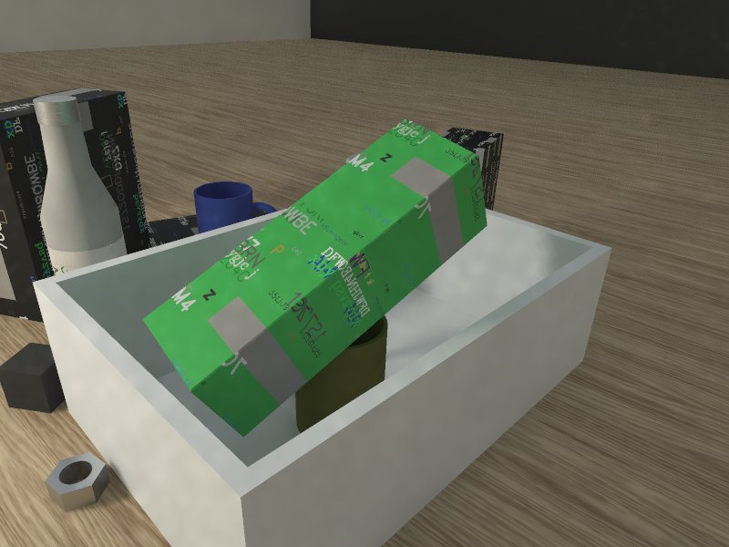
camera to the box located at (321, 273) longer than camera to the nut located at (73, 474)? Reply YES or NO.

NO

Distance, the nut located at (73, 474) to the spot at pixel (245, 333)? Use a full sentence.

The distance of the nut located at (73, 474) from the spot at pixel (245, 333) is about 18.7 centimeters.

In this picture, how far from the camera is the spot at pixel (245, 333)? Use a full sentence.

The range from the camera to the spot at pixel (245, 333) is 30.6 centimeters.

